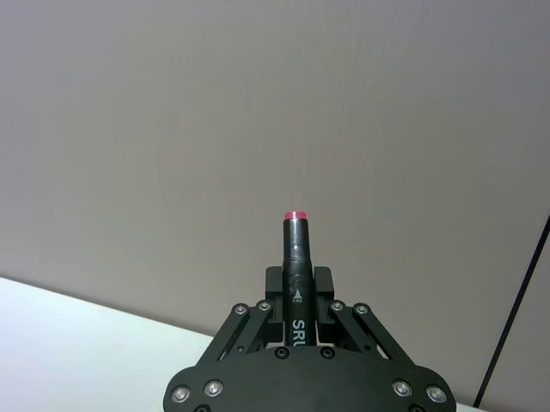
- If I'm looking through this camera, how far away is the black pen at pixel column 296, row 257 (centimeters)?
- 16 cm
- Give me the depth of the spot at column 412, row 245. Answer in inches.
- 11 in
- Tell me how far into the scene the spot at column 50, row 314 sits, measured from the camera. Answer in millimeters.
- 373 mm
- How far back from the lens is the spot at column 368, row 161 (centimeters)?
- 26 cm
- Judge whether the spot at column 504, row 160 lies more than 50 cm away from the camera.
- No
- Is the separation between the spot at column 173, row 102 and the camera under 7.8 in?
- No
